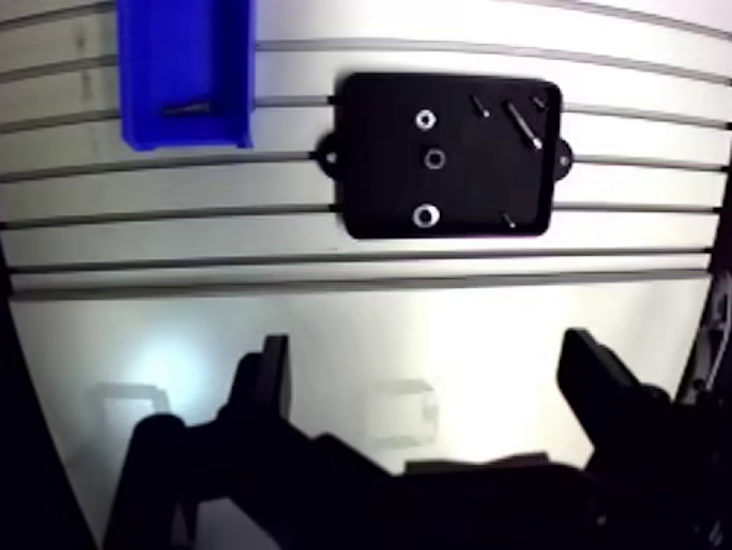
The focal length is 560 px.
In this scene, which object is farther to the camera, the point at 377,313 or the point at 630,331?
the point at 630,331

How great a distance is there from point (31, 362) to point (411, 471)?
460 millimetres

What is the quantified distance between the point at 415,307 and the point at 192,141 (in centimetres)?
26.6

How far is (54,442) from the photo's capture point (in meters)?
0.59

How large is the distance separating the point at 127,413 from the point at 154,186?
0.26 metres

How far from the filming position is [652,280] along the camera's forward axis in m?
0.58

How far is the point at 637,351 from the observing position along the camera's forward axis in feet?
2.03

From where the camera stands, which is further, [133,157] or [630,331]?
[630,331]

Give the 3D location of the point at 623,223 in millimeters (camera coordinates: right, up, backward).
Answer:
(275, 55, -553)

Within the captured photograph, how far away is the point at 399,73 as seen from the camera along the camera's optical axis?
467 millimetres

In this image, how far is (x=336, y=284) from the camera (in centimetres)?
54.5

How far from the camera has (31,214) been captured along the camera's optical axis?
18.90 inches

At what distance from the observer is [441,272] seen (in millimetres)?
557

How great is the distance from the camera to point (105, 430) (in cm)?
58.2

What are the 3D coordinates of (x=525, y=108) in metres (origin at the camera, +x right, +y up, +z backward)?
(0.148, 0.153, -0.488)

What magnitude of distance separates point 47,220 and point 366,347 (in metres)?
0.35

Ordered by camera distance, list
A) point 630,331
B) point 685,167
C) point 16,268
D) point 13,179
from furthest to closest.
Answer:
point 630,331 > point 685,167 > point 16,268 > point 13,179

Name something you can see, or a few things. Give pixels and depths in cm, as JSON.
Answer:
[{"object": "blue bin", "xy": [183, 60], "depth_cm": 44.1}, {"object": "table", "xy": [151, 249], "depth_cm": 51.1}, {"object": "longer bolt", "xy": [526, 122], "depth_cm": 49.2}, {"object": "dark bolt", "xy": [187, 107], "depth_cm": 45.6}, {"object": "black tray", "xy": [370, 190], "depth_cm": 50.3}]
